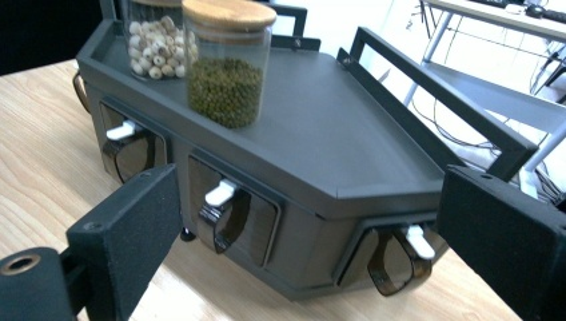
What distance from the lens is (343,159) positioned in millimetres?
234

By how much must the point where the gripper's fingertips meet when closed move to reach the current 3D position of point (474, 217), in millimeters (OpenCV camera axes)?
(46, 10, -31)

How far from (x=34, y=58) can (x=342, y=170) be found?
1.338m

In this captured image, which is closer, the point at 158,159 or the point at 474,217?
the point at 474,217

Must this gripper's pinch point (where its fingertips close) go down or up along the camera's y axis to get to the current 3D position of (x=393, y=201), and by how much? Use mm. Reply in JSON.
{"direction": "down", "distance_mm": 20}

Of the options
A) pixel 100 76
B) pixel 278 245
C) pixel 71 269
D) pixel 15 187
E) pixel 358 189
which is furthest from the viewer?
pixel 15 187

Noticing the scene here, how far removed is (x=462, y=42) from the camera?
1735 mm

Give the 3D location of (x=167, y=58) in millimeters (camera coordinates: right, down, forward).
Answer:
(-107, -95, 271)

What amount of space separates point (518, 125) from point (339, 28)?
1.327m

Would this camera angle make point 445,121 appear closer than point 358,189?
No

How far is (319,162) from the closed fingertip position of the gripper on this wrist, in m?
0.115

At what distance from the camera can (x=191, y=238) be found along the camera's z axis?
0.298 m

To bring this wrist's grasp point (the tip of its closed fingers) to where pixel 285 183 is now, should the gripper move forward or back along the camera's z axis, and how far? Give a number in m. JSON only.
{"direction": "forward", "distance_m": 0.074}

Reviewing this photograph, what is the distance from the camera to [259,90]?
232 millimetres

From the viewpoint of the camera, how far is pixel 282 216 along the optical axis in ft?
0.660

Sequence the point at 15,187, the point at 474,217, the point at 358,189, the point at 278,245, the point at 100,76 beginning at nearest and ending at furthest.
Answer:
the point at 474,217 < the point at 358,189 < the point at 278,245 < the point at 100,76 < the point at 15,187

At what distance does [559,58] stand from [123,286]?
4.077m

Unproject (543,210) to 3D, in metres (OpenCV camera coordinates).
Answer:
(0.061, 0.012, 0.067)

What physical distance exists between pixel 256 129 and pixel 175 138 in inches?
2.58

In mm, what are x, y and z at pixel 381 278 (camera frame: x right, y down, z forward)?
(78, 94, 228)

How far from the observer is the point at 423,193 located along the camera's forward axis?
18.8 centimetres

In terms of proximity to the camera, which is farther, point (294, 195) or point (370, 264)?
point (370, 264)

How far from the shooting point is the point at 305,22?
394mm

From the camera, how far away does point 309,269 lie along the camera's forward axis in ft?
0.718

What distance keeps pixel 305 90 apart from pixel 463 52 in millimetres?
1907

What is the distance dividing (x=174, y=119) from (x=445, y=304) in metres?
0.312

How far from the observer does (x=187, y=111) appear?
0.693 ft
